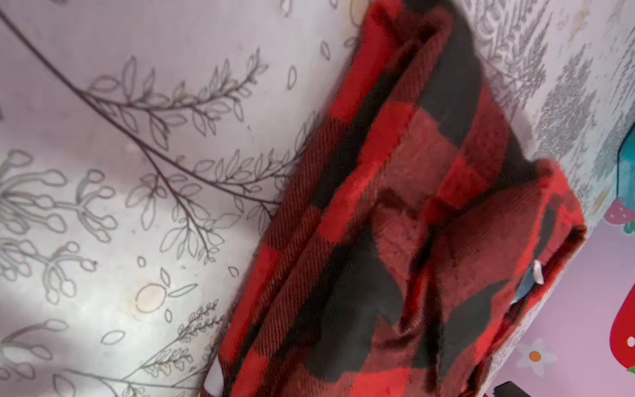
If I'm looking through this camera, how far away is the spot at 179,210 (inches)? Roughly 3.6 in.
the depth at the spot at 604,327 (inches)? 26.7 in, roughly.
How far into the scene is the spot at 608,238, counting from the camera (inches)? Roughly 27.6 in.
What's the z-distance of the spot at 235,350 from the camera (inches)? Maybe 4.6 in.
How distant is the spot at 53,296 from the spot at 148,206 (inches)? 1.1 in
